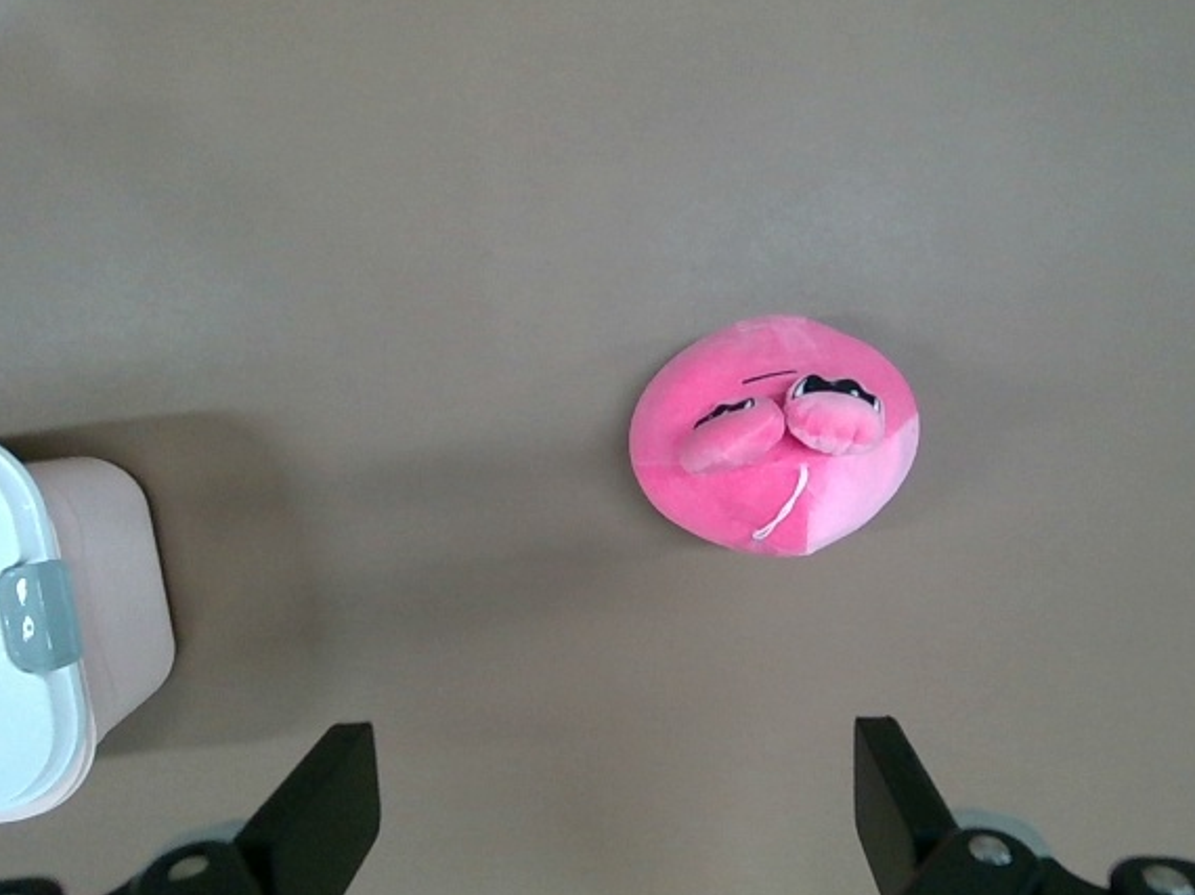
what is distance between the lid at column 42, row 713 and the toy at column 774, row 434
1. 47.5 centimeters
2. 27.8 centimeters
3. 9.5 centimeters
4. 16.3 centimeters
1

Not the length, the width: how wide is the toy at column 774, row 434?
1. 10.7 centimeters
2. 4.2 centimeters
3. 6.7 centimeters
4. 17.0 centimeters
4

